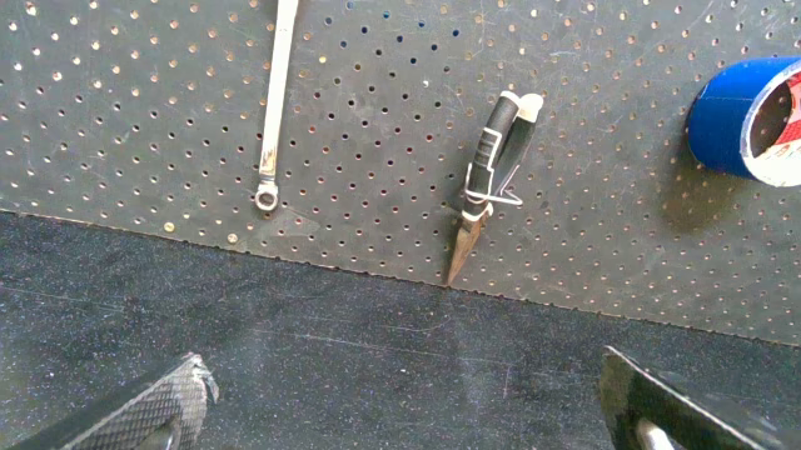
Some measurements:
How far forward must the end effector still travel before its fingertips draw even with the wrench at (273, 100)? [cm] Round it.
23 centimeters along the approach axis.
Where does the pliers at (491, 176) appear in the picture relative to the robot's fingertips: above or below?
The pliers at (491, 176) appears above the robot's fingertips in the picture.
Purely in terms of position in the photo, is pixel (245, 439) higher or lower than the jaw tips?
Pixel (245, 439) is lower in the photo.
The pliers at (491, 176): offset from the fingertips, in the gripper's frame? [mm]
Move 61 millimeters right, 29 millimeters down and 225 millimeters forward.
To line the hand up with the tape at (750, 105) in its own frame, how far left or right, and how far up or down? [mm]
In the gripper frame, pointing the fingers straight at the tape at (750, 105) calls for a shift of 232 millimeters right and 25 millimeters up.
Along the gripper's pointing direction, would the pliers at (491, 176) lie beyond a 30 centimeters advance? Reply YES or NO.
NO
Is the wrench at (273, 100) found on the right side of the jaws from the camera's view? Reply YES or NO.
NO
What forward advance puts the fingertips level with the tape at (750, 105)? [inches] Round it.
Close to 9 inches.
